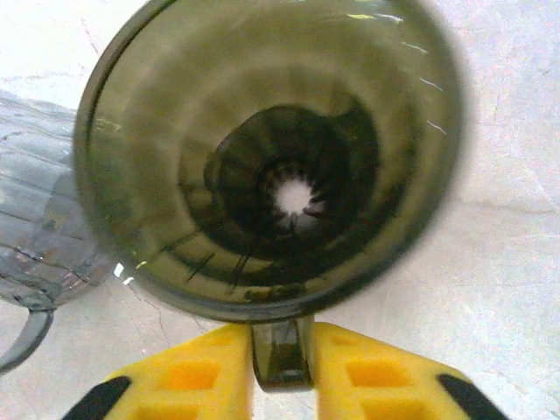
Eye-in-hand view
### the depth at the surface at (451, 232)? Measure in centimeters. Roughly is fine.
Approximately 15cm.

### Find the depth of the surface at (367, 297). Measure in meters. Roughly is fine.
Roughly 0.15m.

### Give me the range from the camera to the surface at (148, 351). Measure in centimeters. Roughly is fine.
Looks like 17cm.

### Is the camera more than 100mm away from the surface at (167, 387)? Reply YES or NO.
NO

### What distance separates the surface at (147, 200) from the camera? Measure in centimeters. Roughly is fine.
It's roughly 10cm from the lens.

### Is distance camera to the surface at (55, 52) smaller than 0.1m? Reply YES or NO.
NO

